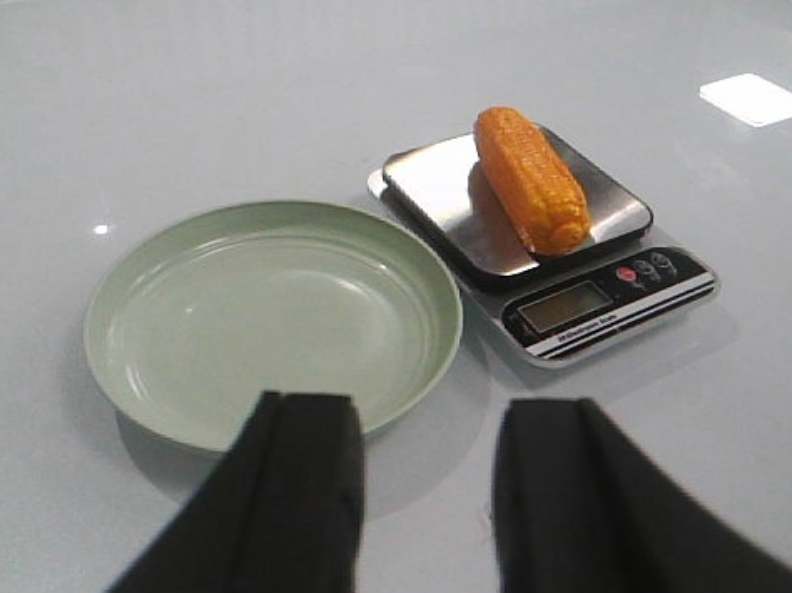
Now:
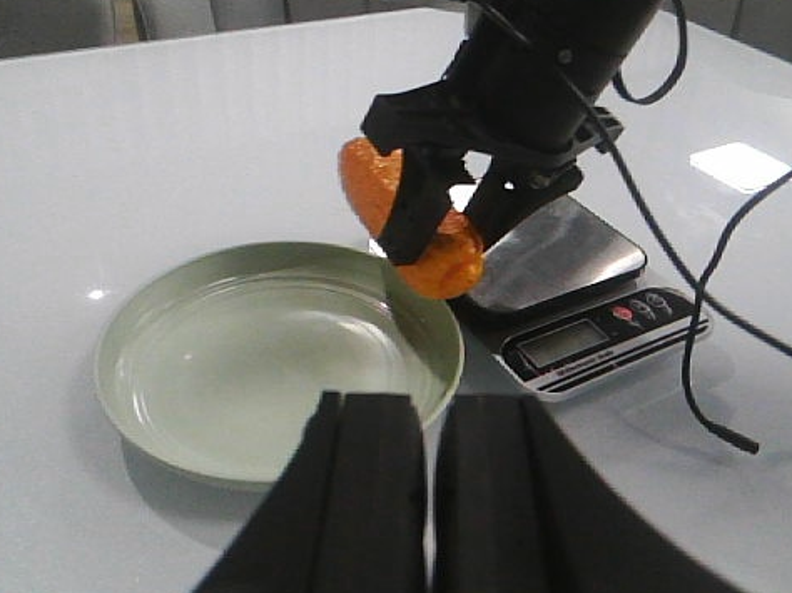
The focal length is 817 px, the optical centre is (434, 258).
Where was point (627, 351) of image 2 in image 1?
[630, 315]
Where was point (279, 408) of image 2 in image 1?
[276, 375]
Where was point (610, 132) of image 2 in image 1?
moved
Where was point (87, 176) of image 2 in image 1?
[77, 126]
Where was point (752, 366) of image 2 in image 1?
[758, 327]
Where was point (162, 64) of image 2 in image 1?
[153, 3]
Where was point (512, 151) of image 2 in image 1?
moved
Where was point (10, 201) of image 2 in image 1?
out of view
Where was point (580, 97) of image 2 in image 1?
moved
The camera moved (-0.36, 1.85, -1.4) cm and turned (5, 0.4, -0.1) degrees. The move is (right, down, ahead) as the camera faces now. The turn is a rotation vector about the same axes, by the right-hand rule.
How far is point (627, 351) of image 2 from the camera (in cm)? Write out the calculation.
Match in image 1: (630, 315)
Lens distortion: small
With the camera's turn undone = (630, 315) rotated by (-5, -0.4, 0.1) degrees = (626, 387)
Parallax in y = 387 − 351 = 36 px
Pixels from centre = 387 − 258 = 129 px
Depth = (focal length × move down − pixels from centre × move ahead) / parallax = (817 × 1.85 − 129 × (-1.4)) / 36 = (1511.45 − (-180.6)) / 36 = 1692.05 / 36 = 47.0 cm
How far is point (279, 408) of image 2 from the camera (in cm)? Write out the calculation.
Match in image 1: (276, 375)
Lens distortion: small
With the camera's turn undone = (276, 375) rotated by (-5, -0.4, 0.1) degrees = (267, 449)
Parallax in y = 449 − 408 = 41 px
Pixels from centre = 449 − 258 = 191 px
Depth = (focal length × move down − pixels from centre × move ahead) / parallax = (817 × 1.85 − 191 × (-1.4)) / 41 = (1511.45 − (-267.4)) / 41 = 1778.85 / 41 = 43.4 cm
